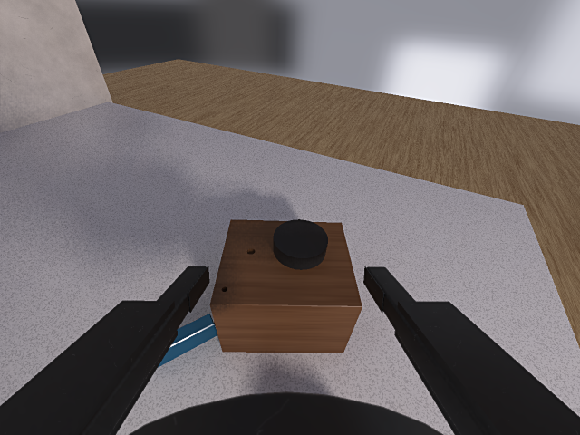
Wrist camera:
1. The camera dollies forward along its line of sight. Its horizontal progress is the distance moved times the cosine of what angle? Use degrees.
40
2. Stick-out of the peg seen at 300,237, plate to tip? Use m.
0.014
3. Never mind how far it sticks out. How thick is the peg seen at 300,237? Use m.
0.046
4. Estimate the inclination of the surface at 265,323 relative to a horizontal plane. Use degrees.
90
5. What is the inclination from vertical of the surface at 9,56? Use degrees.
0
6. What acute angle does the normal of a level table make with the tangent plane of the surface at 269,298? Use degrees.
90
